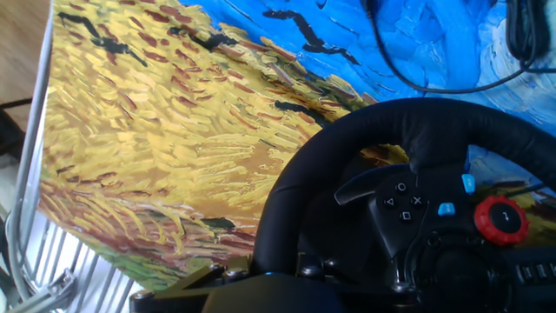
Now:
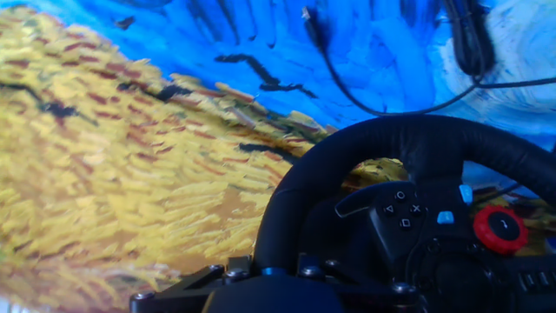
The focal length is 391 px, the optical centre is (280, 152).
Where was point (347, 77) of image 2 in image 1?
[392, 47]
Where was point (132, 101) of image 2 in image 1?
[180, 45]
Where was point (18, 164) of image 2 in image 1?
[69, 93]
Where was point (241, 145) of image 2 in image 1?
[276, 103]
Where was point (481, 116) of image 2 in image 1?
[524, 104]
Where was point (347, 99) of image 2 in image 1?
[388, 69]
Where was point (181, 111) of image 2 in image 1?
[224, 62]
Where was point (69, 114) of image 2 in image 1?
[120, 51]
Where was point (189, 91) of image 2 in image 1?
[235, 42]
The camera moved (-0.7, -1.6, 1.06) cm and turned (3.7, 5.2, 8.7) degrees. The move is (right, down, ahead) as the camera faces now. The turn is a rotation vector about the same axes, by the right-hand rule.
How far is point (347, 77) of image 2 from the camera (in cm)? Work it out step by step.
Match in image 1: (392, 47)
Lens distortion: small
Corrected for the turn = (392, 47) rotated by (-3.7, -5.2, -8.7) degrees = (339, 63)
Disparity in y = 63 - 77 = -14 px
Pixels from centre = 63 - 152 = -89 px
Depth = (focal length × move down - pixels from centre × move ahead) / disparity = (391 × (-1.6) - (-89) × 1.06) / (-14) = (-625.6 - (-94.34)) / (-14) = -531.26 / (-14) = 37.9 cm
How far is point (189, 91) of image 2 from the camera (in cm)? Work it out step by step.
Match in image 1: (235, 42)
Lens distortion: small
Corrected for the turn = (235, 42) rotated by (-3.7, -5.2, -8.7) degrees = (185, 78)
Disparity in y = 78 - 91 = -13 px
Pixels from centre = 78 - 152 = -74 px
Depth = (focal length × move down - pixels from centre × move ahead) / disparity = (391 × (-1.6) - (-74) × 1.06) / (-13) = (-625.6 - (-78.44)) / (-13) = -547.16 / (-13) = 42.1 cm
